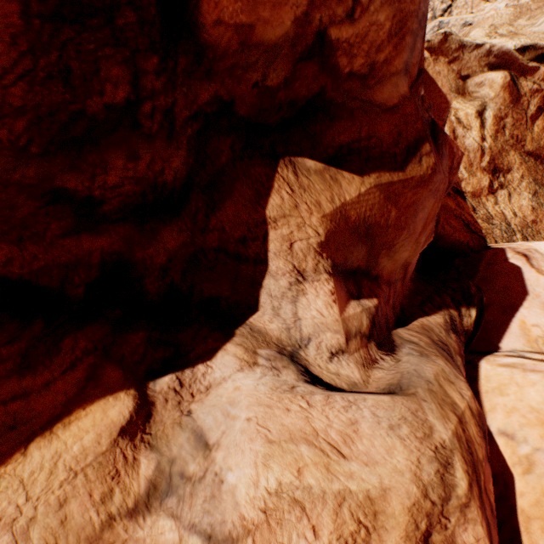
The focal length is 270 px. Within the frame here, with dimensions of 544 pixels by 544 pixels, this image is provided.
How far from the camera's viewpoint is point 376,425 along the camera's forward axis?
212 centimetres

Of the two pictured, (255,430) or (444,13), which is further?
(444,13)

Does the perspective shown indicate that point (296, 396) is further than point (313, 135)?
No

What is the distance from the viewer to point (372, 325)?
3.38 m

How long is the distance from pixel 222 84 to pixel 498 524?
6498 millimetres

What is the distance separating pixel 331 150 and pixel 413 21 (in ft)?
7.43

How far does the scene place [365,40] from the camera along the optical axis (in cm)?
334

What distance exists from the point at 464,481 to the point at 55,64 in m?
4.80

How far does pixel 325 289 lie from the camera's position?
9.78 ft

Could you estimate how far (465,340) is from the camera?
5.39 meters

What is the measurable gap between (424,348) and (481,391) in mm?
2884

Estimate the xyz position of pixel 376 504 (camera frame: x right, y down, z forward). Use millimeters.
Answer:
(738, 1634, 1912)

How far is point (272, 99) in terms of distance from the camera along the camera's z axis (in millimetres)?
3184

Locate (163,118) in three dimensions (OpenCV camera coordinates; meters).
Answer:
(-1.13, -1.60, 2.84)

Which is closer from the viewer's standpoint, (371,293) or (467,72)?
(371,293)

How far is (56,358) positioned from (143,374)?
65 cm

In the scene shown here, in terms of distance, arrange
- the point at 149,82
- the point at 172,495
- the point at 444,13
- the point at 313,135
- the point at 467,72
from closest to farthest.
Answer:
the point at 172,495 < the point at 149,82 < the point at 313,135 < the point at 467,72 < the point at 444,13

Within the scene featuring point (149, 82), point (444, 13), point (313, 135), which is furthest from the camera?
point (444, 13)

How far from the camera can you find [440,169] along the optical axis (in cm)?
417

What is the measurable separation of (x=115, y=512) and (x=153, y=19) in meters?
4.14

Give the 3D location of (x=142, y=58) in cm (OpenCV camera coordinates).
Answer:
(-126, -207, 264)

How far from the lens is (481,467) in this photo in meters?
2.36

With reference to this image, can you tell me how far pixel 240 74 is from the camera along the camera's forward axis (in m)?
2.95
